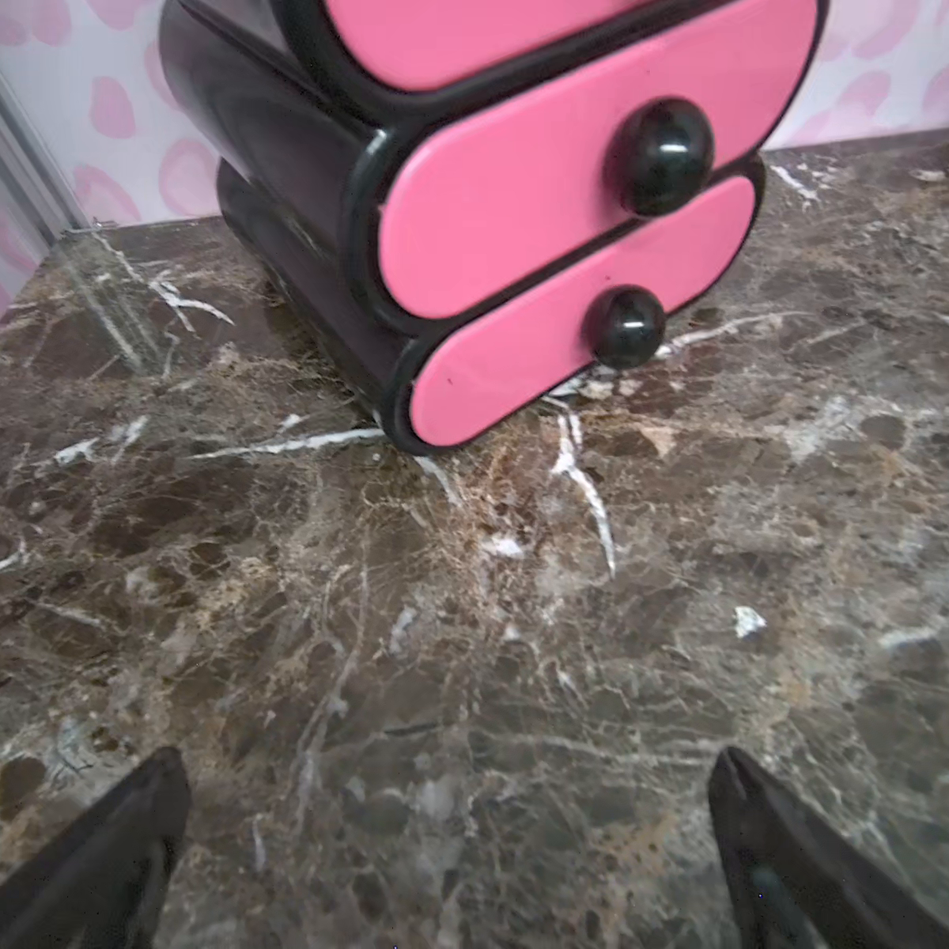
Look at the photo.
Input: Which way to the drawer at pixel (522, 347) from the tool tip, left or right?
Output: The drawer at pixel (522, 347)? right.
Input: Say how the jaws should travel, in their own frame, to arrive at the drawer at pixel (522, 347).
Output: Move the gripper 2.9 centimeters to the right, 3.8 centimeters up and 13.6 centimeters forward.
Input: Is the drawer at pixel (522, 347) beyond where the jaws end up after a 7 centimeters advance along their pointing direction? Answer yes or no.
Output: yes
